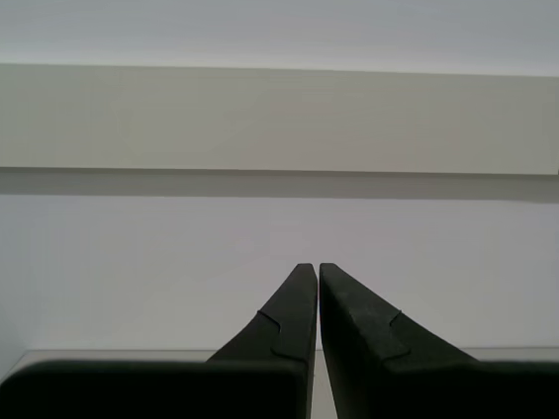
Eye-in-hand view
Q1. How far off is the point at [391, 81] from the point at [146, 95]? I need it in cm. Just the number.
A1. 29.8

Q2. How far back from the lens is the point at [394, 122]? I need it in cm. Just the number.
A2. 50.1

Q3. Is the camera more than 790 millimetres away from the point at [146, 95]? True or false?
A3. False

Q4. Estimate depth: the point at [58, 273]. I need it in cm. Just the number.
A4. 59.3

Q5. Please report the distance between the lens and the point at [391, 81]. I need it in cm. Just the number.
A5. 48.2

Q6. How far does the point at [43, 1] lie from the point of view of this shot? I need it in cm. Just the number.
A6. 47.2

